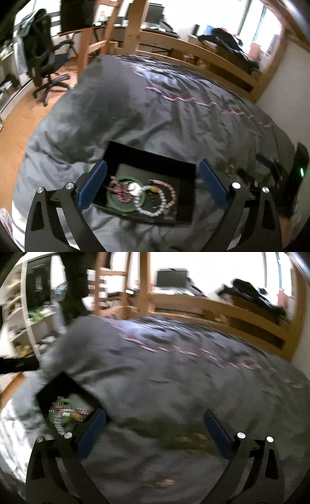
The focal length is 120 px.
How much distance separates the camera from pixel (102, 211) (cm)? 16.2 cm
Along the viewing direction, how far away is the grey bedspread at (155, 108) (cm)? 35.3 cm
Find the distance between pixel (207, 132) and the camera. Use cm. 34.6 cm
